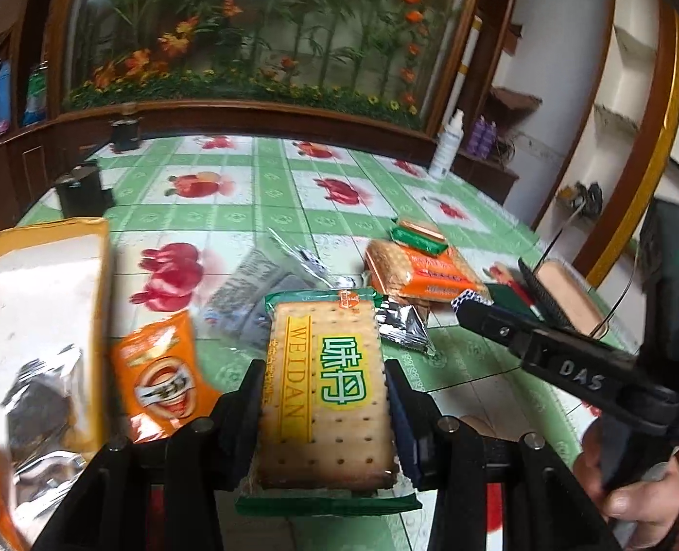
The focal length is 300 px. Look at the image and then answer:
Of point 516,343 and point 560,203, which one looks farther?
point 560,203

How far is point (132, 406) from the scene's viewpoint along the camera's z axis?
12.5 cm

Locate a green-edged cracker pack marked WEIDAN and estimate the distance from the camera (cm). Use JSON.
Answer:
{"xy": [327, 389], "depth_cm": 10.3}

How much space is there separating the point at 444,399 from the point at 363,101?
138.5 centimetres

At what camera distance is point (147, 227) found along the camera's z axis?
0.265 m

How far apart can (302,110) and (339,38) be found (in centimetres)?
41.4

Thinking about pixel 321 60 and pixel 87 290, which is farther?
pixel 321 60

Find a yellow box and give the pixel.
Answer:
[36, 302]

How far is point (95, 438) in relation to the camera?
0.078 m

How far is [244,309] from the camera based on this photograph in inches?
6.82

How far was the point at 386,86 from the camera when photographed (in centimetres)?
122.8

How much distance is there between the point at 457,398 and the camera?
201 millimetres

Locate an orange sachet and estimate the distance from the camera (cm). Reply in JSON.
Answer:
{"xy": [157, 374], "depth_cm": 14.9}

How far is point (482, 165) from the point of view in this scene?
4.503 feet

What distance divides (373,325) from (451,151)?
0.620m

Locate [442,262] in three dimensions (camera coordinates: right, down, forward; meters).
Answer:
(0.093, -0.012, 0.259)

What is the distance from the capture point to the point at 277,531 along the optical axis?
0.107 meters

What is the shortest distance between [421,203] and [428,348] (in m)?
0.313

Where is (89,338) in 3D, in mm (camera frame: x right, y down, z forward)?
(-174, 42, 151)

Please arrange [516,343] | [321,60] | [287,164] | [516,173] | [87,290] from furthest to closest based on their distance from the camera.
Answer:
1. [516,173]
2. [321,60]
3. [287,164]
4. [87,290]
5. [516,343]
